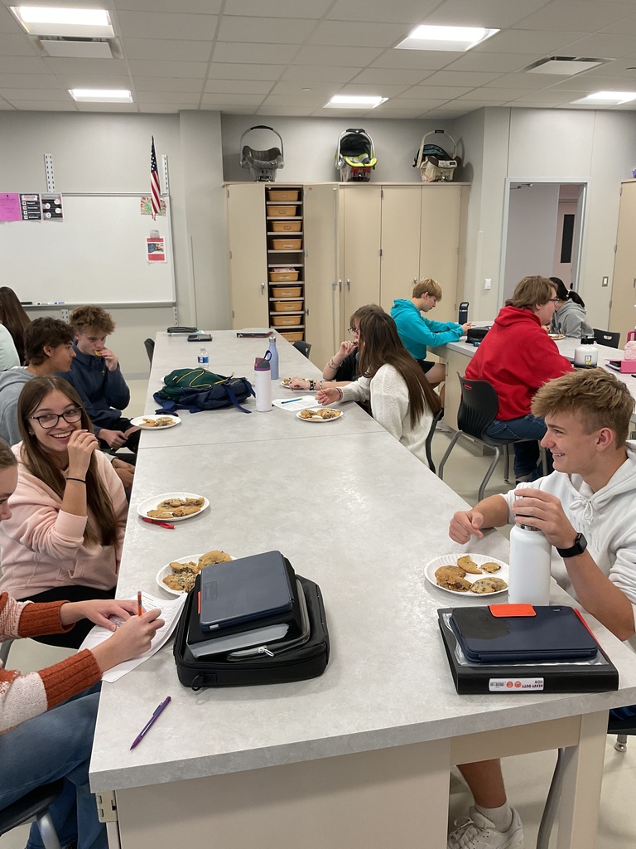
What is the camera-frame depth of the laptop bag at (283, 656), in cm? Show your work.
Edges: (173, 649), (327, 625)
True span parallel to the image plane ≈ 33.1 cm
Span in the image = sqrt((327 - 173)^2 + (649 - 625)^2) = 156 px
Focal length ≈ 710 px
Depth = focal length * true span / span in the image = 710 * 33.1 / 156 = 150.6 cm
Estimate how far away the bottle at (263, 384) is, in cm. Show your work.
Edges: (261, 357), (263, 412)
True span parallel to the image plane ≈ 26.6 cm
Span in the image = sqrt((263 - 261)^2 + (412 - 357)^2) = 55 px
Depth = focal length * true span / span in the image = 710 * 26.6 / 55 = 343.4 cm
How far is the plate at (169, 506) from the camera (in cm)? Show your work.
Edges: (137, 508), (208, 508)
True span parallel to the image plane ≈ 21.8 cm
Span in the image = 208 - 137 = 71 px
Depth = focal length * true span / span in the image = 710 * 21.8 / 71 = 218.0 cm
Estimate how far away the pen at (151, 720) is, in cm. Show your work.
Edges: (170, 696), (130, 750)
True span parallel to the image plane ≈ 11.8 cm
Span in the image = sqrt((170 - 130)^2 + (750 - 696)^2) = 67 px
Depth = focal length * true span / span in the image = 710 * 11.8 / 67 = 125.0 cm
